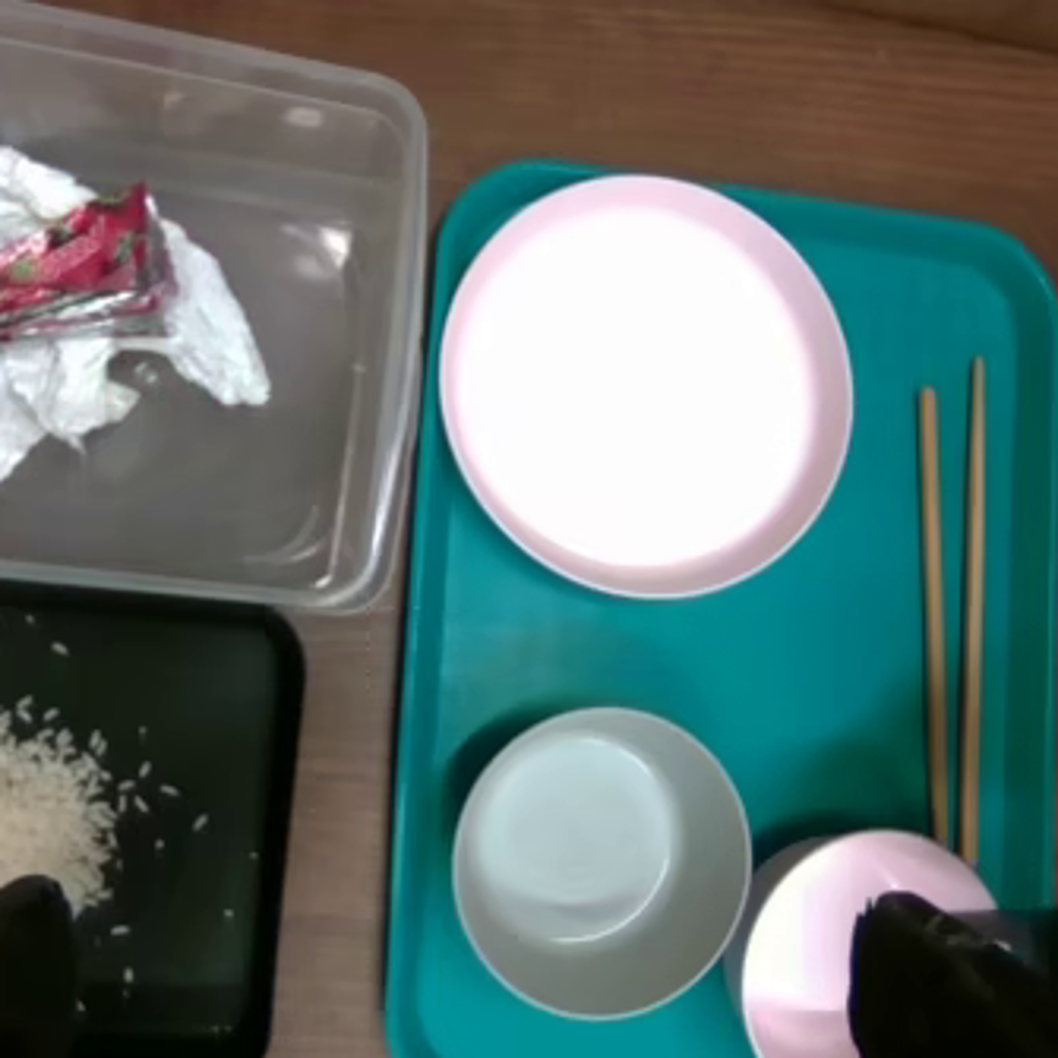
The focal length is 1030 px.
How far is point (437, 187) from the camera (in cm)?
46.2
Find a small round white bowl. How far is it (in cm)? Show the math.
Location: (604, 857)
Opposite edges: (552, 1011), (650, 718)
Size in the image = sqrt((650 - 552)**2 + (1011 - 718)**2) = 309 px
Physical size ~ 12.5 cm
Distance = focal length * physical size / size in the image = 1030 * 12.5 / 309 = 41.7 cm
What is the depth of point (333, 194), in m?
0.440
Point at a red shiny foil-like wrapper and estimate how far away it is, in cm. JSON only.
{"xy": [77, 279], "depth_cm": 38.6}
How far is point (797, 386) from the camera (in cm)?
47.6
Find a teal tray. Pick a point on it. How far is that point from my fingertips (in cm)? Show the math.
Where the fingertips would meet: at (463, 935), depth ~ 9.5 cm
Teal tray: at (772, 664), depth ~ 46.9 cm
Forward = object depth - fingertip depth = 46.9 - 9.5 = 37.4 cm
Right of the fingertips ~ 13.7 cm
Down from the fingertips ~ 0.9 cm
Distance = sqrt(forward**2 + right**2 + down**2) = sqrt(37.4**2 + 13.7**2 + 0.9**2) = 39.8 cm
